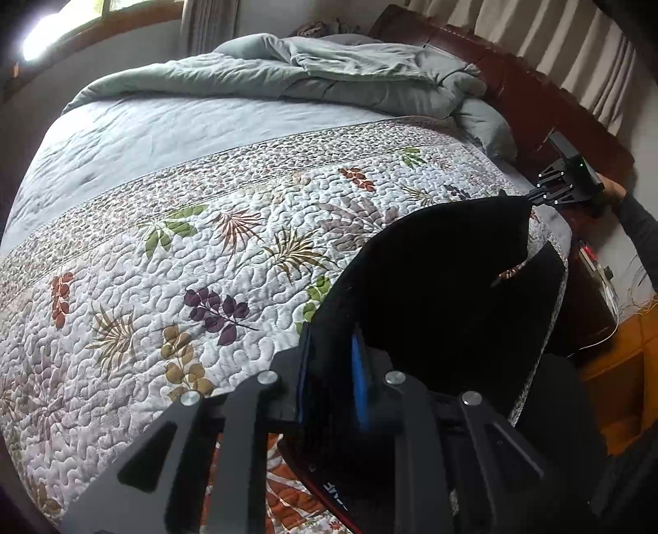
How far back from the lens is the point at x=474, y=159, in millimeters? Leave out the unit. 763
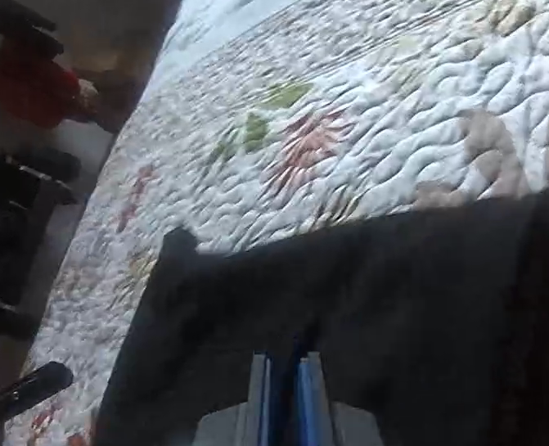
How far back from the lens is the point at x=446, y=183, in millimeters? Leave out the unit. 248
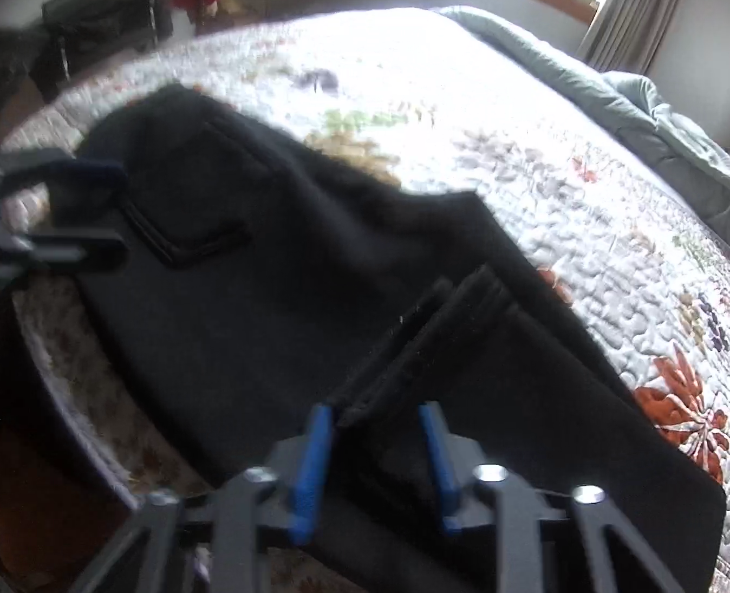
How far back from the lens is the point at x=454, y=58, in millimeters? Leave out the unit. 683
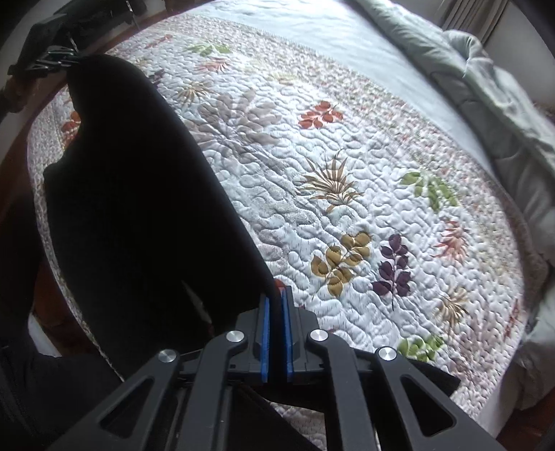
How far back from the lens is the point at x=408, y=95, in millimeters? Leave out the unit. 417
